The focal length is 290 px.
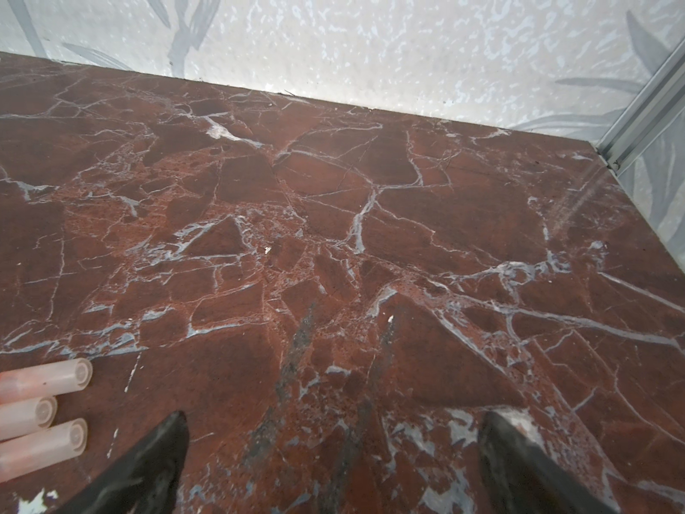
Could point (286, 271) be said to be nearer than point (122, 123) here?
Yes

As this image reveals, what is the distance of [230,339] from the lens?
6.90 inches

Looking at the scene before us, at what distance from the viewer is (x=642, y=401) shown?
18.3 centimetres

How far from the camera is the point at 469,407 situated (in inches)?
6.64

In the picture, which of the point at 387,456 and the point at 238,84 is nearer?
the point at 387,456

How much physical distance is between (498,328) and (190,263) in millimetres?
220

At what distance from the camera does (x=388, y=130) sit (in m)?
0.343

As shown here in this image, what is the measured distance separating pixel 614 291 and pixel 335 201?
0.230 meters

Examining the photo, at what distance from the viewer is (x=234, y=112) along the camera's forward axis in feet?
1.088

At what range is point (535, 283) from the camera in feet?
0.753

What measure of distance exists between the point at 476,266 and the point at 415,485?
0.492 feet

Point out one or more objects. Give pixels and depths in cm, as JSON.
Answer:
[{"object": "pen caps", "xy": [0, 423], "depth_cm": 12.8}]

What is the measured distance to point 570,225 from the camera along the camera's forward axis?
275 mm

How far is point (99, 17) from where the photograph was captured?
1.195ft

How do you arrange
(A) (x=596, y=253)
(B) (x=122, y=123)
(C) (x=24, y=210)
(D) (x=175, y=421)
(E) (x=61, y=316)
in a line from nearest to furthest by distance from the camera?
(D) (x=175, y=421) → (E) (x=61, y=316) → (C) (x=24, y=210) → (A) (x=596, y=253) → (B) (x=122, y=123)

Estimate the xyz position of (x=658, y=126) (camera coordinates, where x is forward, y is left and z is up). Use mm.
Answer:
(364, -375, 146)

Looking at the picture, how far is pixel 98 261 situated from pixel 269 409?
6.23 inches

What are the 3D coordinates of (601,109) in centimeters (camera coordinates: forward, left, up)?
(38.7, -32.9, 17.7)
